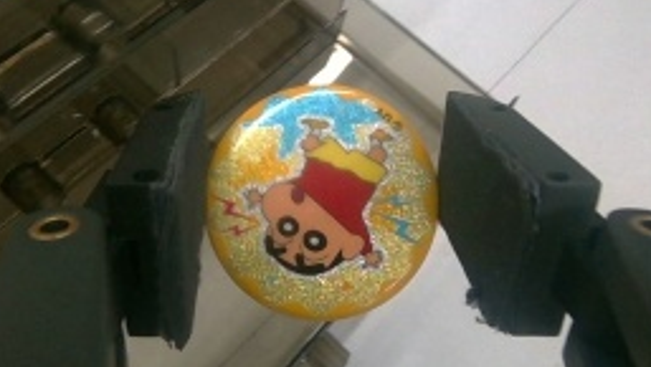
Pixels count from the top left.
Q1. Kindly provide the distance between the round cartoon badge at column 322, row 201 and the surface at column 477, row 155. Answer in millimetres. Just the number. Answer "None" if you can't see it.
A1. 26

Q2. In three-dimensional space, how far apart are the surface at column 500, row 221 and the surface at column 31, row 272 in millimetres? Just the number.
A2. 63

